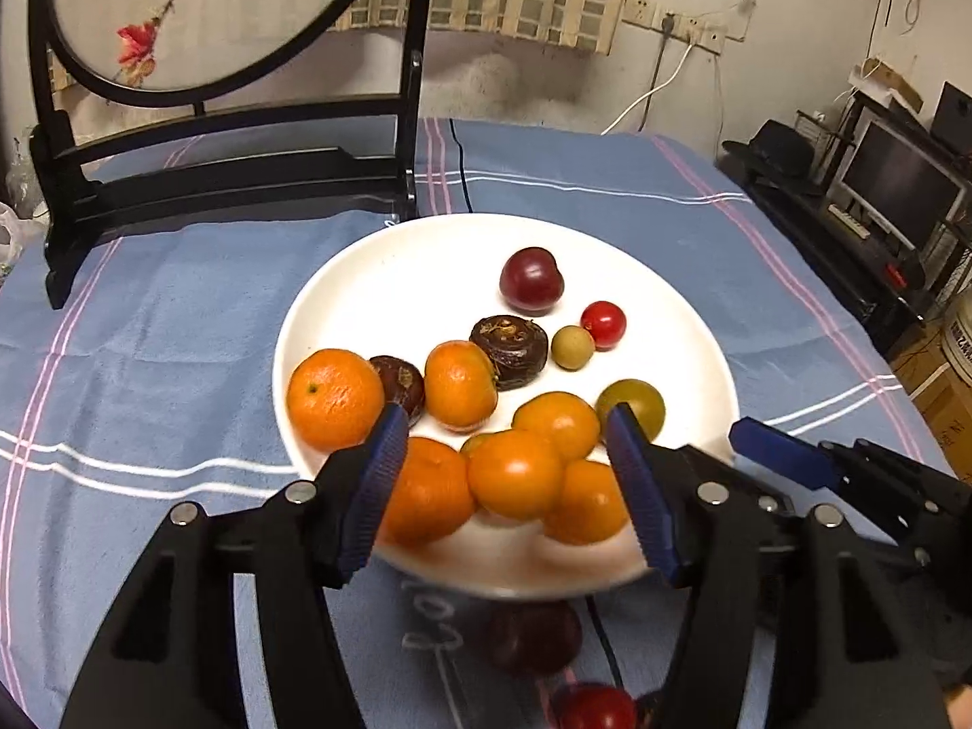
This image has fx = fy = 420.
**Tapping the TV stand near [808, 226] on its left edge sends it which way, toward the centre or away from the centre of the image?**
away from the centre

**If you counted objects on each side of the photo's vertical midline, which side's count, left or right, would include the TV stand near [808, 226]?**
right

